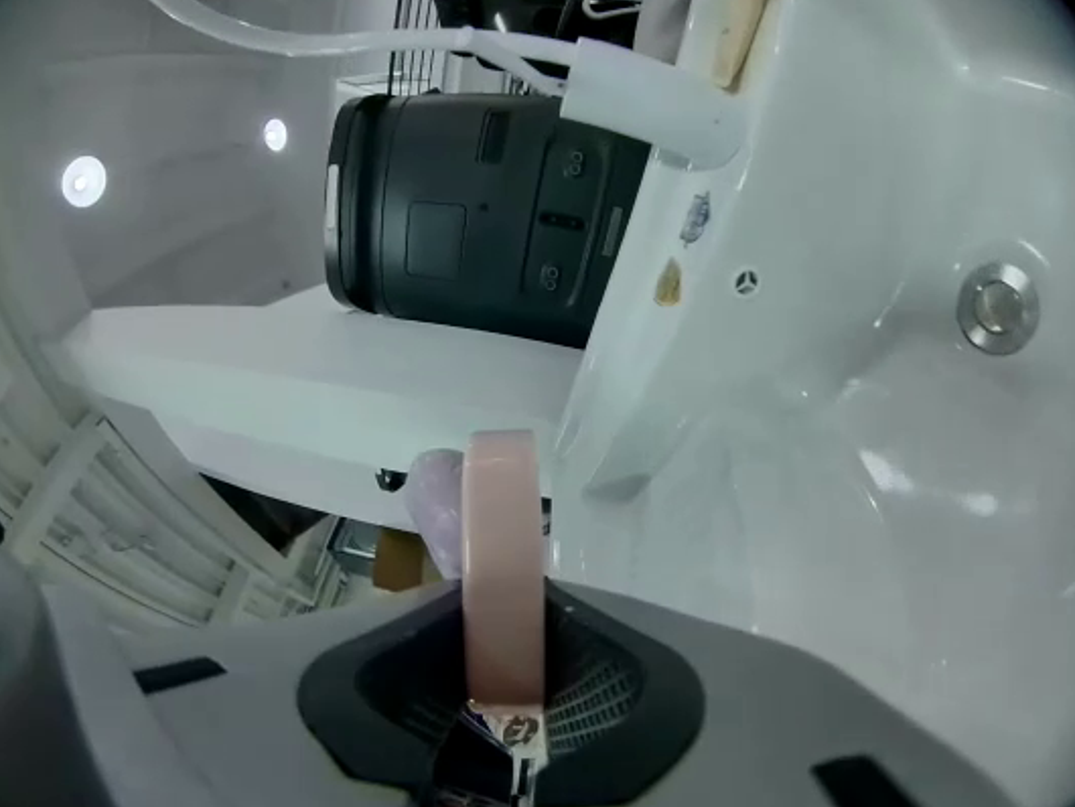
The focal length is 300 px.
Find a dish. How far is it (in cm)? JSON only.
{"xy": [502, 544], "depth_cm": 9.1}
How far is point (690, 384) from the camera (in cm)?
23.9
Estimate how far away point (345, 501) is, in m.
1.369
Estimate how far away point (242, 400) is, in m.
0.496
